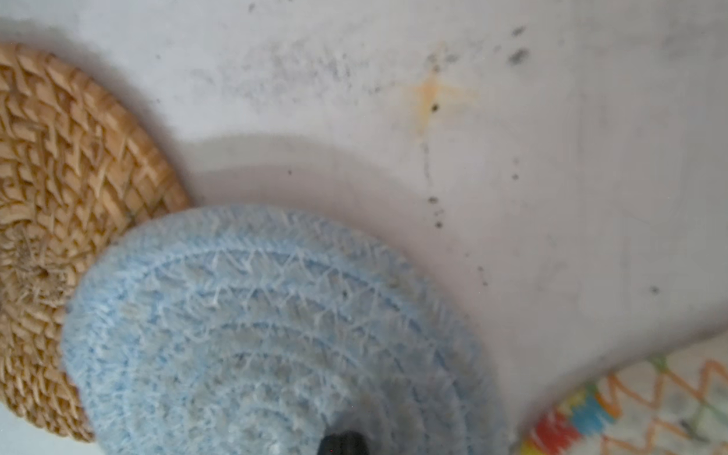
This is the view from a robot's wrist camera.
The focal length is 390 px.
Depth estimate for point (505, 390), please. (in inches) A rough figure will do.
3

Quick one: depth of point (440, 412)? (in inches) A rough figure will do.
3

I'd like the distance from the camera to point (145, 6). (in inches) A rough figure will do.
3

